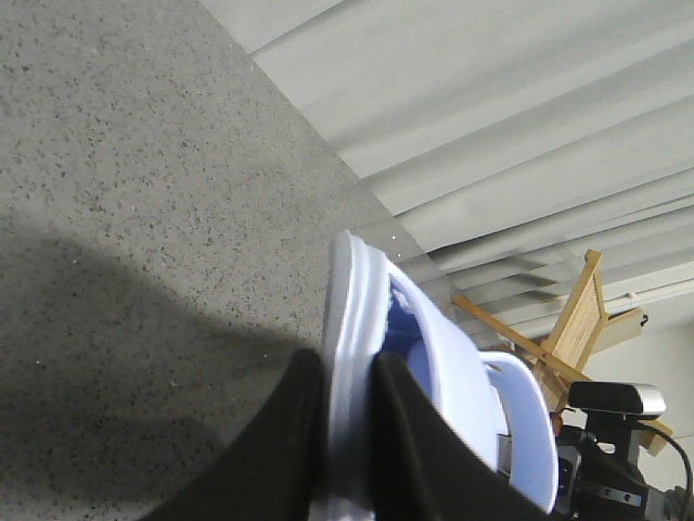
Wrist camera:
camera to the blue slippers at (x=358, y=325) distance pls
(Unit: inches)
About 4.9 inches.
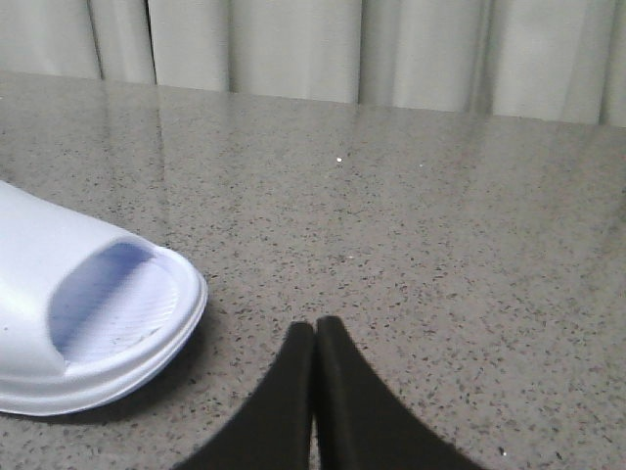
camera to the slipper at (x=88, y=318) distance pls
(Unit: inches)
About 7.7 inches.
